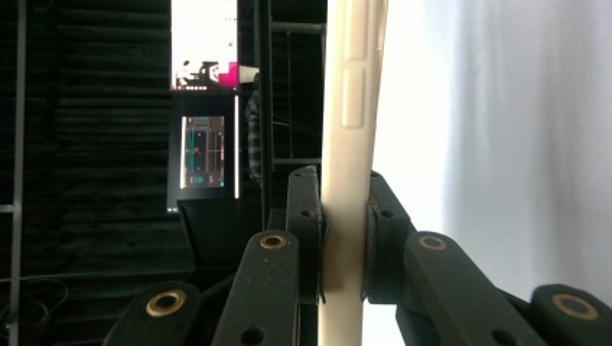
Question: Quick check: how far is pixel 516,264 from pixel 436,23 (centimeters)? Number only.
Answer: 16

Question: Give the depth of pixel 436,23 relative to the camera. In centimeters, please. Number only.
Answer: 22

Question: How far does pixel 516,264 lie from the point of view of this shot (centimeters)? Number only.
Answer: 16

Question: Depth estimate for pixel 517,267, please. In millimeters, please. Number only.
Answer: 159

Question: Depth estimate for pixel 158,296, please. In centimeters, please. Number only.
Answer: 6

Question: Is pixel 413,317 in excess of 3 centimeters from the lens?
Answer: yep

